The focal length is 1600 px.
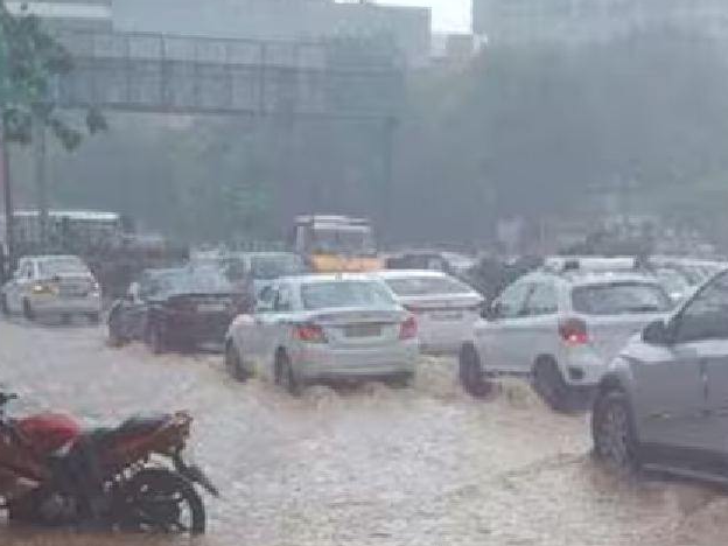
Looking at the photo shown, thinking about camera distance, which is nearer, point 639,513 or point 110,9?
point 639,513

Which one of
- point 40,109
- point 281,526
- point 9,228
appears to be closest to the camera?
point 281,526

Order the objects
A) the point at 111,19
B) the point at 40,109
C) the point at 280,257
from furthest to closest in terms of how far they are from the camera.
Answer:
1. the point at 111,19
2. the point at 280,257
3. the point at 40,109

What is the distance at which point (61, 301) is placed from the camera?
3818cm

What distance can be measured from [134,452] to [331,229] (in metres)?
37.1

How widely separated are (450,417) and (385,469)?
3.78 meters

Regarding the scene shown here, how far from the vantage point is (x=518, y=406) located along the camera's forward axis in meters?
17.9

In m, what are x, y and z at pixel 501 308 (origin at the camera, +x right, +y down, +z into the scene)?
(1.62, 0.42, 18.95)

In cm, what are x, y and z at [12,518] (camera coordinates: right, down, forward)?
(-232, 162, 1046)

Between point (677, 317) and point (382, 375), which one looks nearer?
point (677, 317)

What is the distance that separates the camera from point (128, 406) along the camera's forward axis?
19409 mm

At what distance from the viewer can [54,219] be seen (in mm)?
61051

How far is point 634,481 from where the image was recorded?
12.3 meters

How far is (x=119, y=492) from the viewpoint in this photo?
10.3 meters

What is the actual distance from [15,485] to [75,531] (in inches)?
20.0

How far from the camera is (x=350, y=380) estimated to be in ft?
63.5

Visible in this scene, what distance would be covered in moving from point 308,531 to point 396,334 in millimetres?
8832

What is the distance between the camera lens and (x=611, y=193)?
69.1 m

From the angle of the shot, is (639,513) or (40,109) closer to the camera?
(639,513)

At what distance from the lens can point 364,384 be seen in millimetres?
19555

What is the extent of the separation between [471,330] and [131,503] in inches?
394

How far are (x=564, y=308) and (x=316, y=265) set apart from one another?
24867 mm

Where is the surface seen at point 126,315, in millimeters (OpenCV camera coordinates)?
(-4399, 789, 29468)
